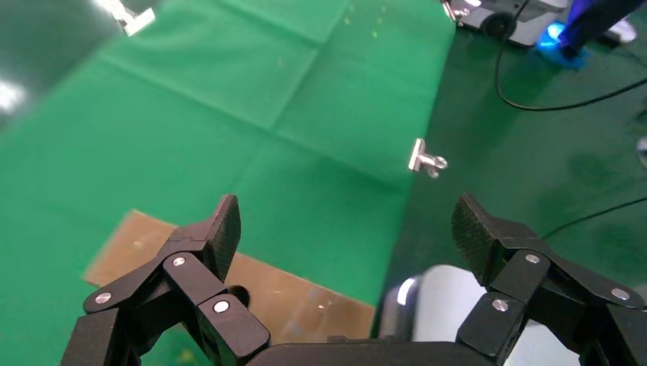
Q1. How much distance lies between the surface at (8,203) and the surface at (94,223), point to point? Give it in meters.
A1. 0.099 metres.

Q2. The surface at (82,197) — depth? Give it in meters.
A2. 0.438 metres.

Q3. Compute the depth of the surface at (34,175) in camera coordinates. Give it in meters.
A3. 0.431 metres.

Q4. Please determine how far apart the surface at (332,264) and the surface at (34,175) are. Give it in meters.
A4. 0.415 metres.

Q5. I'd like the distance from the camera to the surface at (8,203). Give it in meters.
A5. 0.409 metres.

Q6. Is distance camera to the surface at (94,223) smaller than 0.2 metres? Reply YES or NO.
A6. NO.

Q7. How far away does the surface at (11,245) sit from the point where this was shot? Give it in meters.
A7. 0.391 metres.

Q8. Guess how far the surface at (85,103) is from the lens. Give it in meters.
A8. 0.493 metres.

